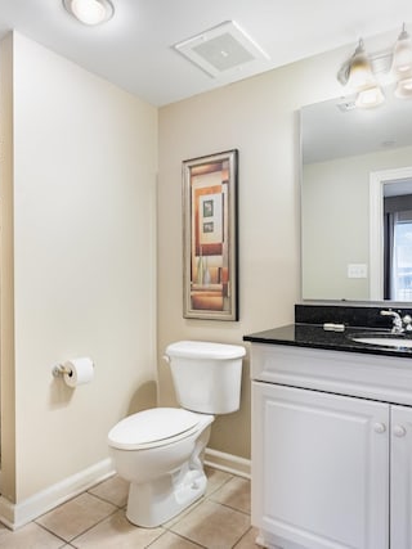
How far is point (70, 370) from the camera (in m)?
2.00
